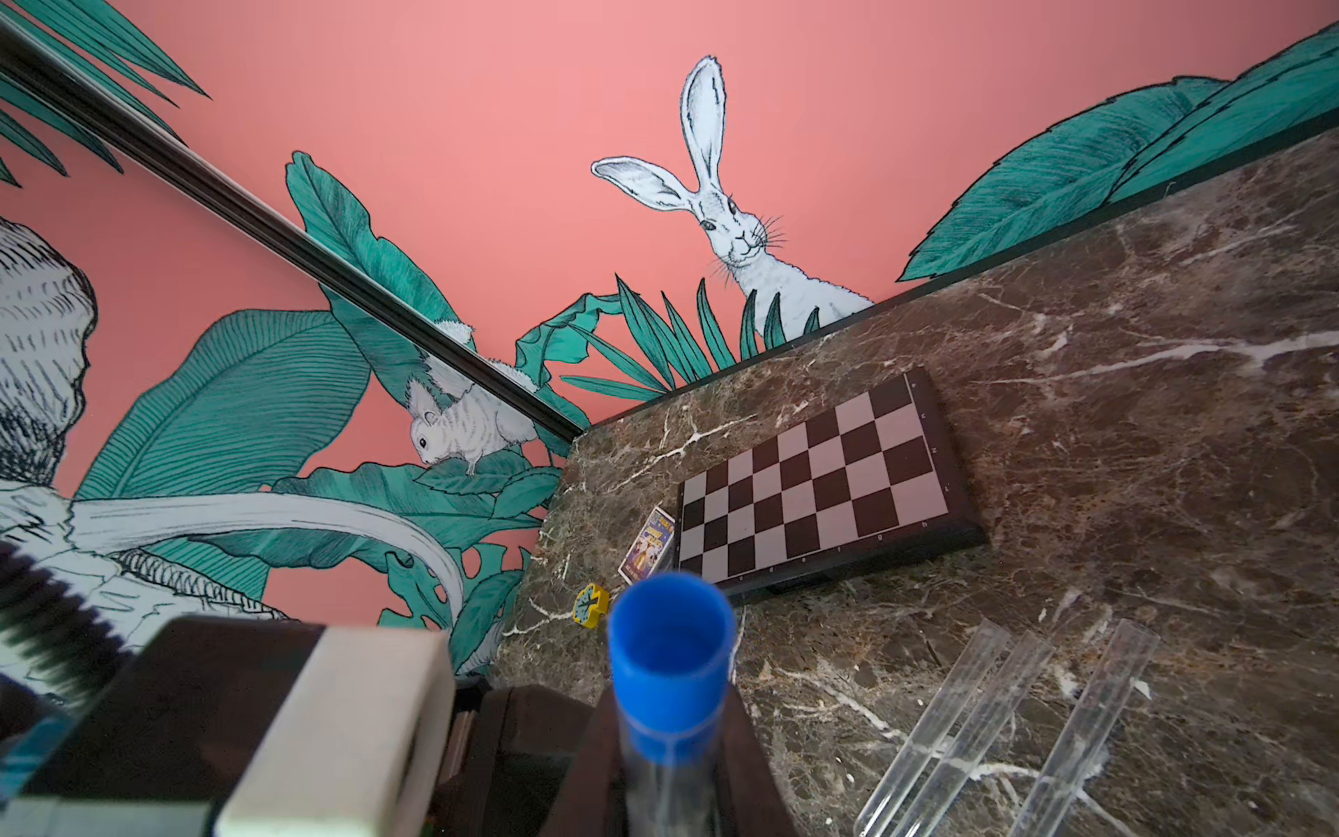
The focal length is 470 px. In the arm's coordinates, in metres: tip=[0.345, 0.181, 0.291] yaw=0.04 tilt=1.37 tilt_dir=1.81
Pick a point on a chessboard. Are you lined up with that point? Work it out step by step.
Chessboard: pixel (844, 498)
Going straight down, the gripper lands: below the image
Offset right in the image ≈ -0.031 m
Offset up in the image ≈ 0.215 m
Image right, in the arm's axes = (cos(yaw), sin(yaw)) = (cos(0.04), sin(0.04)) = (0.999, 0.040)
Image up, in the arm's axes = (-sin(yaw), cos(yaw)) = (-0.040, 0.999)
Move = offset right × image right + offset up × image up = -0.031 × (0.999, 0.040) + 0.215 × (-0.040, 0.999) = (-0.040, 0.214) m
Target = tip + move = (0.345, 0.181) + (-0.040, 0.214) = (0.305, 0.395) m
Length of the move = √((-0.040)² + 0.214²) = 0.218 m
Lined up (within 0.02 m)? 0.218 ≥ 0.02, so no
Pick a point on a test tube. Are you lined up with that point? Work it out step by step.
Test tube: pixel (987, 643)
Going straight down, the gripper lands: below the image
Offset right in the image ≈ 0.017 m
Offset up in the image ≈ 0.096 m
Image right, in the arm's axes = (cos(yaw), sin(yaw)) = (cos(0.04), sin(0.04)) = (0.999, 0.040)
Image up, in the arm's axes = (-sin(yaw), cos(yaw)) = (-0.040, 0.999)
Move = offset right × image right + offset up × image up = 0.017 × (0.999, 0.040) + 0.096 × (-0.040, 0.999) = (0.013, 0.097) m
Target = tip + move = (0.345, 0.181) + (0.013, 0.097) = (0.358, 0.278) m
Length of the move = √(0.013² + 0.097²) = 0.098 m
Lined up (within 0.02 m)? 0.098 ≥ 0.02, so no
